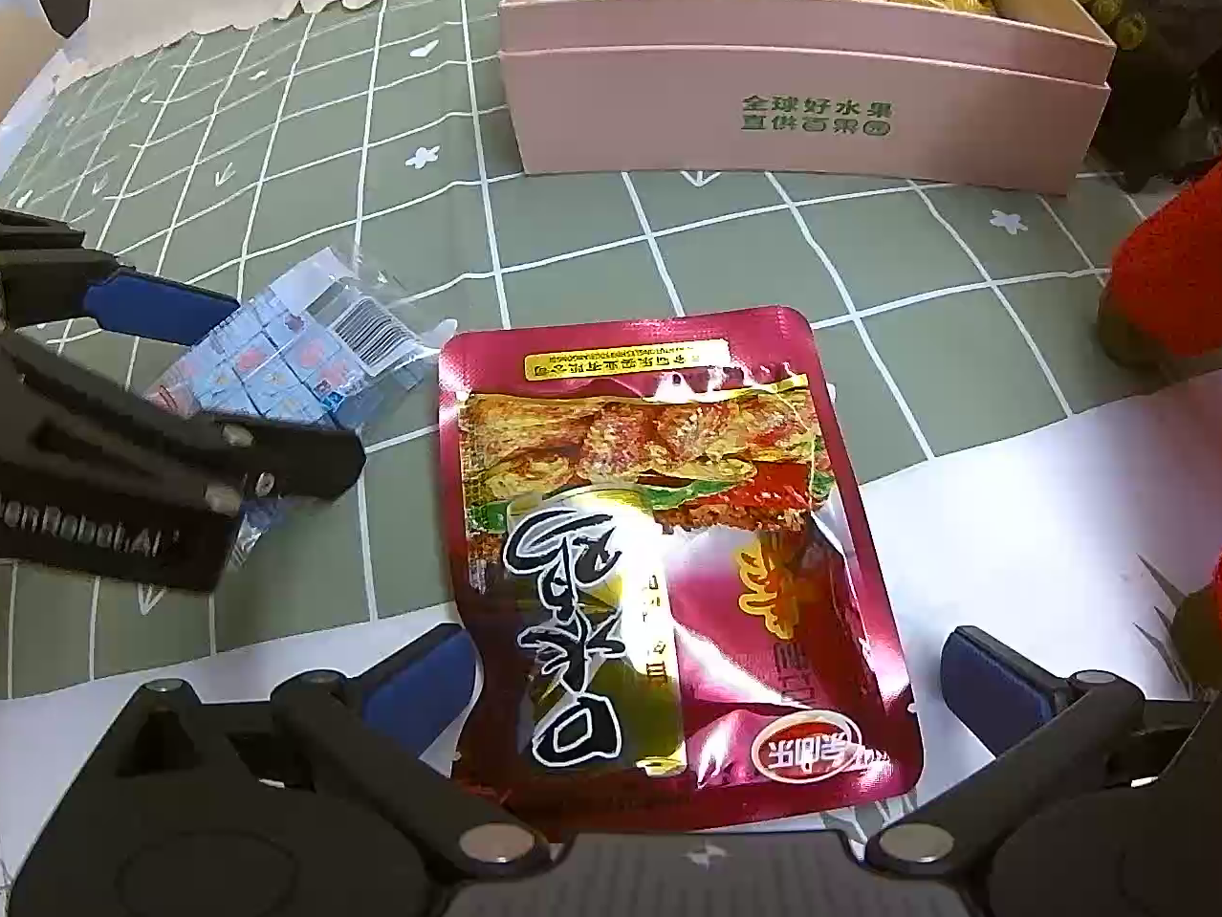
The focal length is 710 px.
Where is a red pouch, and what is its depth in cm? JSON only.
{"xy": [662, 546], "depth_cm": 14.9}
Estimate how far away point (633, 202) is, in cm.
22.0
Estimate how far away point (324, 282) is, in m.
0.188
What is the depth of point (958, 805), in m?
0.061
